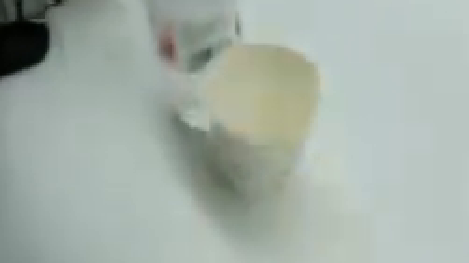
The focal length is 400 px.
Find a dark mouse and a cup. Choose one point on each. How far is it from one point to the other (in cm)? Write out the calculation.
Dark mouse: pixel (4, 49), depth ≈ 36.1 cm
Cup: pixel (258, 94), depth ≈ 20.8 cm
Difference across the image ≈ 24.2 cm
Depth difference = 36.1 - 20.8 = 15.3 cm
Distance = √(difference across the image² + depth difference²) = √(24.2² + 15.3²) = 28.6 cm
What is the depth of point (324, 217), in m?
0.24
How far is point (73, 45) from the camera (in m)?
0.38
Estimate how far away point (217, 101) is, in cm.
20.3
